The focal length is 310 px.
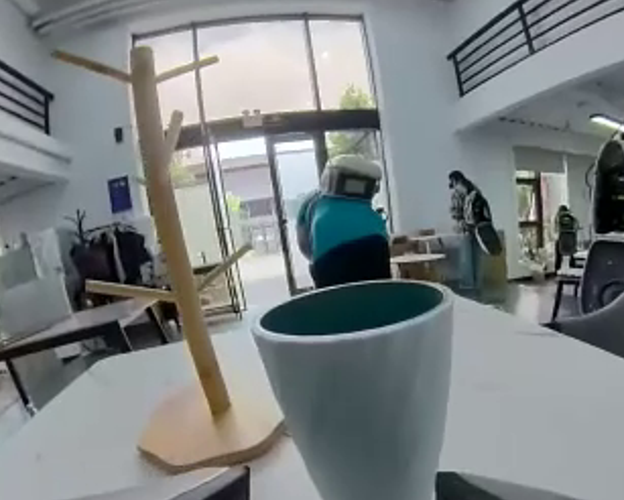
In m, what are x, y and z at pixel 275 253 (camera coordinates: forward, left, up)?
(4.488, 0.528, -0.037)

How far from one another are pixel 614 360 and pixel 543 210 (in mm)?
5744

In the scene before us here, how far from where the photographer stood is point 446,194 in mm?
4464

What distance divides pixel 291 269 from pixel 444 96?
3520 mm

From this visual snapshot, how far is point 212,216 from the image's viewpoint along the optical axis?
429.4 cm

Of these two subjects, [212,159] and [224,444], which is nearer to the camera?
[224,444]

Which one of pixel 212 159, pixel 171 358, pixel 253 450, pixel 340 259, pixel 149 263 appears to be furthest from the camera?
pixel 212 159

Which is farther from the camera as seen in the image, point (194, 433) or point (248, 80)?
point (248, 80)

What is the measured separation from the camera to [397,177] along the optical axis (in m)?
4.382

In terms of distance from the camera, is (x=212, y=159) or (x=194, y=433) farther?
(x=212, y=159)

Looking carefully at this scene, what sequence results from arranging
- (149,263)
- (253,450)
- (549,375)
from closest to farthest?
(253,450) → (549,375) → (149,263)

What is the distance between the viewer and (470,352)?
12.12 inches

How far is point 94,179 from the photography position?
385.0cm

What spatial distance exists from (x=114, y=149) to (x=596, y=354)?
4946 millimetres

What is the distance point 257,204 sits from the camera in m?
4.438

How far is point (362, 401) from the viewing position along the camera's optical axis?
87mm

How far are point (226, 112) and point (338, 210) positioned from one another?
3.383m

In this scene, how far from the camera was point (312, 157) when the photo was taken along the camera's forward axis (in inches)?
179.04

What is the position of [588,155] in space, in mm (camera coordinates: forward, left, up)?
(4298, -4713, 1951)

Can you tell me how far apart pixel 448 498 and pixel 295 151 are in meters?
4.702

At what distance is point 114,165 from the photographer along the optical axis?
3.902m

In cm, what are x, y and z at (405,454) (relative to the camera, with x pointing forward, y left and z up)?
(9.2, -3.4, -7.3)

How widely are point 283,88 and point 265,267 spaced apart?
2.594 m
